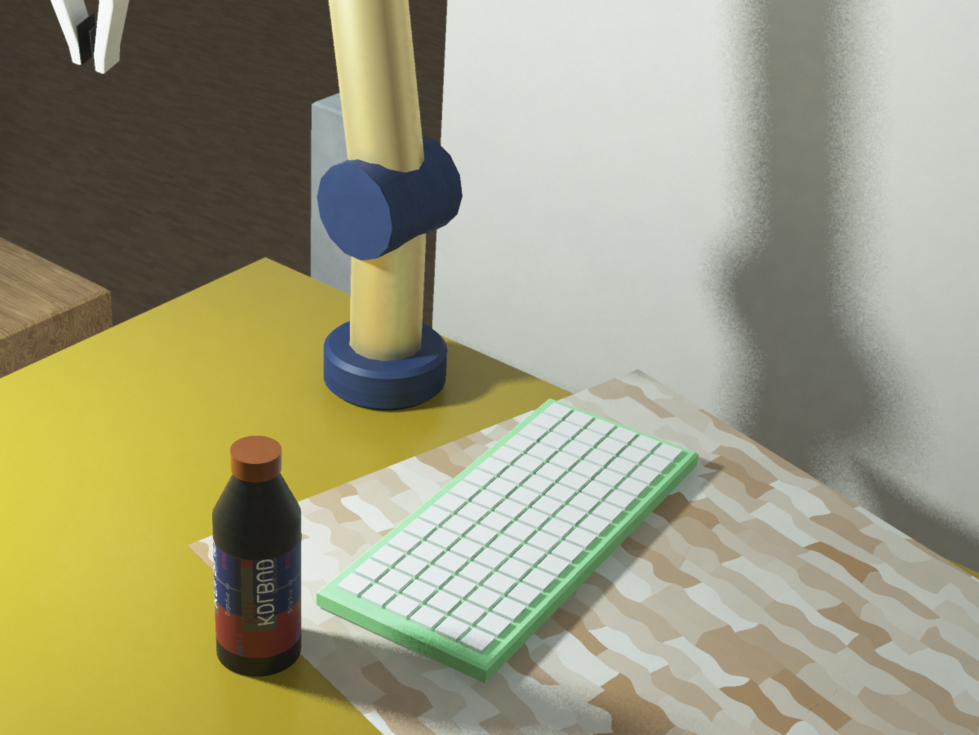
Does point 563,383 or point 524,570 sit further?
point 563,383

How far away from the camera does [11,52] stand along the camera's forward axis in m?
4.506

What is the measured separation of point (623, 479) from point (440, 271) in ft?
1.954

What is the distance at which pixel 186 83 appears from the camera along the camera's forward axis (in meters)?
4.386

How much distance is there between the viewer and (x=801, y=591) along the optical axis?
3.725ft

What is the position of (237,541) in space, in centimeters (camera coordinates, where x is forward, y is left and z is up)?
(97.9, 14.7, -10.2)

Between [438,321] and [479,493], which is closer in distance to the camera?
[479,493]

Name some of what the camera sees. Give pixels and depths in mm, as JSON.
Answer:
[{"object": "bottle", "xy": [257, 563], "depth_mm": 985}]

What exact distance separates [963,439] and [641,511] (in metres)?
0.399

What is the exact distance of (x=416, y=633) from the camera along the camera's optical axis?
105.2 centimetres

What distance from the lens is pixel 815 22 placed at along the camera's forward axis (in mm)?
1381

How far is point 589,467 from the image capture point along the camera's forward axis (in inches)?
48.04

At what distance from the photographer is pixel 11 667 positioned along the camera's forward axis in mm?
1025

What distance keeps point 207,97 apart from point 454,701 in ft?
11.430

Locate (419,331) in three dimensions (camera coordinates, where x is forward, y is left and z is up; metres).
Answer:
(1.309, 0.055, 0.028)

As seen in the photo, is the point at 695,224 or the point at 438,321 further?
the point at 438,321

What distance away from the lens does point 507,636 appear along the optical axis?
1055 mm

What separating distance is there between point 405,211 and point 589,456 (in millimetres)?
225
